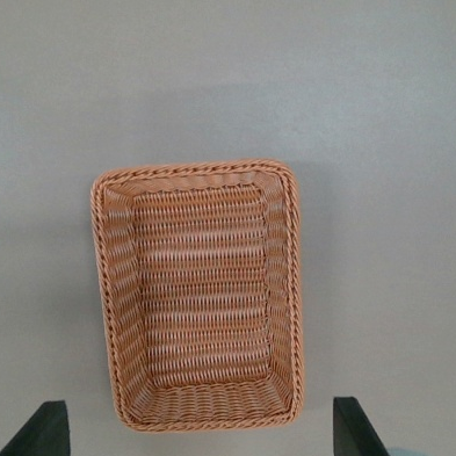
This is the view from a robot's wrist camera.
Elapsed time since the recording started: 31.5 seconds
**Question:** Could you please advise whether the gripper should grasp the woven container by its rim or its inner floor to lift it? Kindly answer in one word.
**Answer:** Rim

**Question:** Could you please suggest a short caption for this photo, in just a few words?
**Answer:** Empty wicker basket on grey surface

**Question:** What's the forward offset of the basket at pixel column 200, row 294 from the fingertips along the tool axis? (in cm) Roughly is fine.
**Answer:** About 43 centimeters

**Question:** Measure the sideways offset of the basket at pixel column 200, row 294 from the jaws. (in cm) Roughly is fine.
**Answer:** Left 3 centimeters

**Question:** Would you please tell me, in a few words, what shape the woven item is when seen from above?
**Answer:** Rectangular with rounded corners

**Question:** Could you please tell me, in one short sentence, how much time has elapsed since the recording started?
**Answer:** The elapsed time is 31.5 seconds.

